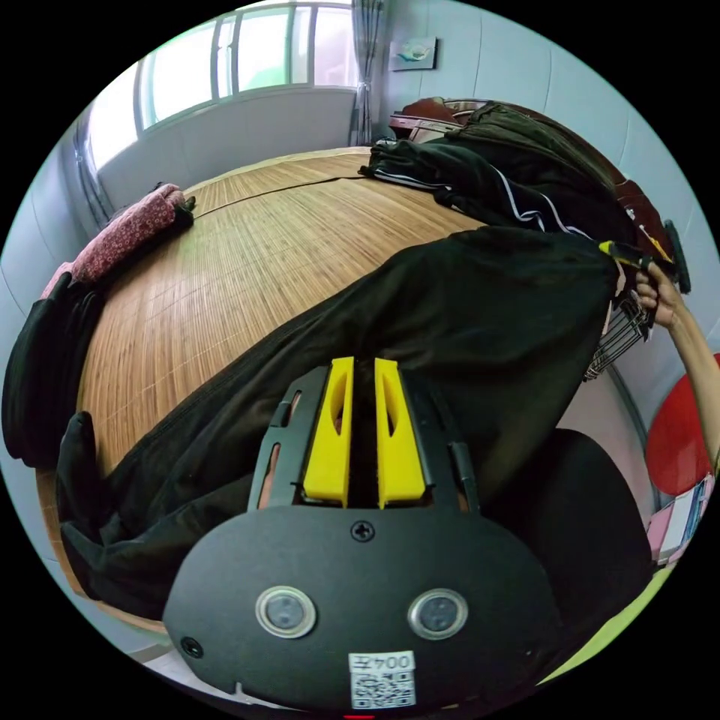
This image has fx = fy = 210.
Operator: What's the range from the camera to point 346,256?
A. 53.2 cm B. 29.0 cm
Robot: B.
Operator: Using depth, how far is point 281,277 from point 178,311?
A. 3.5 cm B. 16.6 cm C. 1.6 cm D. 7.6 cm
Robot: B.
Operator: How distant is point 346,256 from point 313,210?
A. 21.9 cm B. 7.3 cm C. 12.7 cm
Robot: A.
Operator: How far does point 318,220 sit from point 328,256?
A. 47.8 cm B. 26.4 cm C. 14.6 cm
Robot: C.
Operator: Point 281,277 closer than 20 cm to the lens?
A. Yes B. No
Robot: B.
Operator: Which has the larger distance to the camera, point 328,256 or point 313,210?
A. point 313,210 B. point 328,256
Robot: A.
